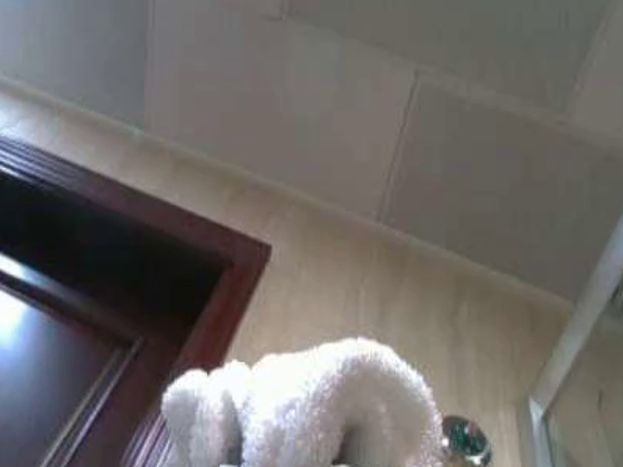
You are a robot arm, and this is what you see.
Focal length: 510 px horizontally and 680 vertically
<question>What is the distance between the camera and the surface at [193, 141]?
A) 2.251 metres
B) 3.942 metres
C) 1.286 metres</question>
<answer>C)</answer>
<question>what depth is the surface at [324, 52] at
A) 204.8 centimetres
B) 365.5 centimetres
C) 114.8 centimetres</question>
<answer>C)</answer>
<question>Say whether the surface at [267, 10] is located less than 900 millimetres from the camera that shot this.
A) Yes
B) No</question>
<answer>B)</answer>
